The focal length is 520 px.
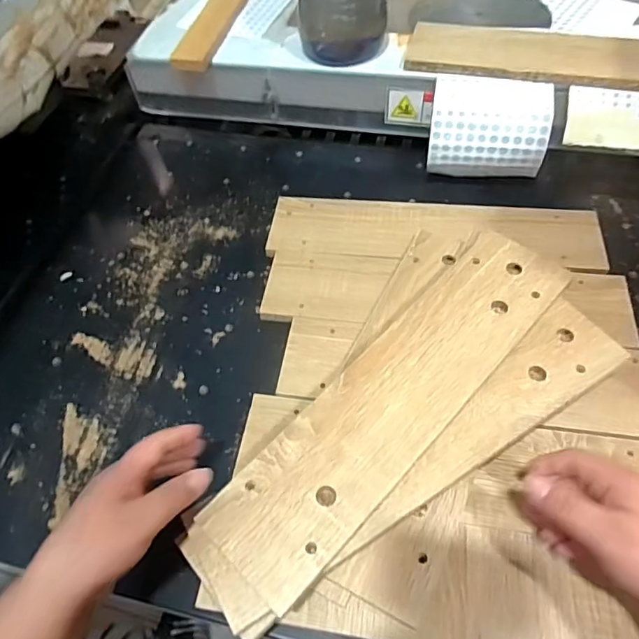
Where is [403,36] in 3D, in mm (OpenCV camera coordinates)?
(108, -365, 664)

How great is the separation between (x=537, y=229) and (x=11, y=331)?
592mm

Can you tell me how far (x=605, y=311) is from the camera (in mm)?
526

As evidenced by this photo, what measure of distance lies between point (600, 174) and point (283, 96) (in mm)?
418

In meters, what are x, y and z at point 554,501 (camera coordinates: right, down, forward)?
(0.150, 0.116, 0.330)

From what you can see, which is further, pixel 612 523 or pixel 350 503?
pixel 350 503

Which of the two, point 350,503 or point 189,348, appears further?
point 189,348

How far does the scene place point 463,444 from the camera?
1.319 ft

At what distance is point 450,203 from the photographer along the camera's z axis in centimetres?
63.5

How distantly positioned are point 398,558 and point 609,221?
1.500 ft

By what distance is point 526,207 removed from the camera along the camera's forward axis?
609 mm

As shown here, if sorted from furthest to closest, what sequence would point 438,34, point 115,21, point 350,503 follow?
point 115,21 > point 438,34 > point 350,503

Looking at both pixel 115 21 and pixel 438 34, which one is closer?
pixel 438 34

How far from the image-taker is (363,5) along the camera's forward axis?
0.584m

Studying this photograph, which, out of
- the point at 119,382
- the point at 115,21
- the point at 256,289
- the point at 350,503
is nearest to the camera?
the point at 350,503

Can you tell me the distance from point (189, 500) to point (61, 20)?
1.720 feet

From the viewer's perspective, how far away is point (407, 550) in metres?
0.380

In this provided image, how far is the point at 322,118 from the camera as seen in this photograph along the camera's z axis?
0.695m

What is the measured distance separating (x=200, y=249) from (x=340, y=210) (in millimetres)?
175

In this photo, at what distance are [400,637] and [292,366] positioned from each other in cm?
24.2

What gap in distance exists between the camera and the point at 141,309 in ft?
1.869

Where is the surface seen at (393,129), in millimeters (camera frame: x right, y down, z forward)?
(97, -251, 682)

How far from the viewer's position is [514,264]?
48.6 cm
